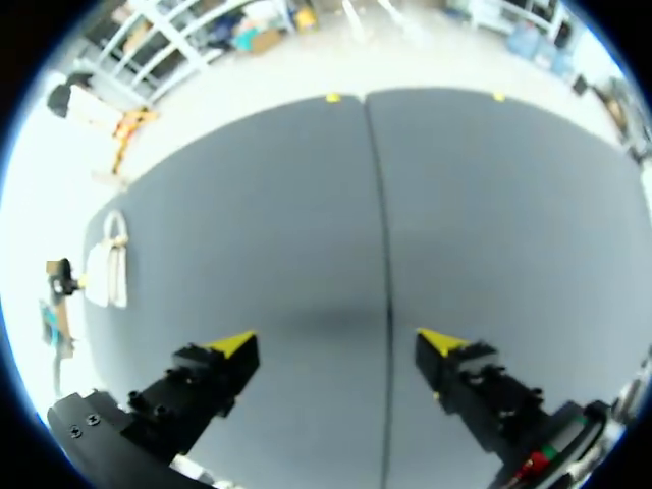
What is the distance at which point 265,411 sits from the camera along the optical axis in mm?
213

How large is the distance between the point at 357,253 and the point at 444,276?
9.2cm

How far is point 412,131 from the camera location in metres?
0.220

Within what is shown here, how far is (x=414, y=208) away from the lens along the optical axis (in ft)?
0.690

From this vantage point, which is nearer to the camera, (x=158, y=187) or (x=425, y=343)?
(x=425, y=343)

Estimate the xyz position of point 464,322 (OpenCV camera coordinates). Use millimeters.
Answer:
(131, 71, 186)

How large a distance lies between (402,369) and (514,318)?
0.140 m

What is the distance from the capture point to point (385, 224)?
0.214 meters

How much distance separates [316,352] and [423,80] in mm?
392

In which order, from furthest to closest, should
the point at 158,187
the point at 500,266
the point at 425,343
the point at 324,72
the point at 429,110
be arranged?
the point at 158,187
the point at 324,72
the point at 429,110
the point at 500,266
the point at 425,343

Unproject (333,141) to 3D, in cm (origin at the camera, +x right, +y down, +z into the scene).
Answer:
(-0.2, -13.5, 23.8)

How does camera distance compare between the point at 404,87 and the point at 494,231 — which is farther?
the point at 404,87

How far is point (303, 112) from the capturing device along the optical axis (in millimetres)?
254

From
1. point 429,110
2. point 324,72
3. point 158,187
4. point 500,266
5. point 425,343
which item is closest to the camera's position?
point 425,343

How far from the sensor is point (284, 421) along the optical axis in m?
0.207

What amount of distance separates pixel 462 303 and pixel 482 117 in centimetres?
24.8

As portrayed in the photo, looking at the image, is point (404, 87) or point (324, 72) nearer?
point (404, 87)

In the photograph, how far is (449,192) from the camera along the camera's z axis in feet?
0.670

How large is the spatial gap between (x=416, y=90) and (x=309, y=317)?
1.075 feet

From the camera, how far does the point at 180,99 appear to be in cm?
35.3

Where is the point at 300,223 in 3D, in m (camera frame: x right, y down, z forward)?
(-0.039, -0.032, 0.232)

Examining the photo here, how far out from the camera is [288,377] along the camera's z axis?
21.3 centimetres

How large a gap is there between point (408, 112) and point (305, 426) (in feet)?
1.357
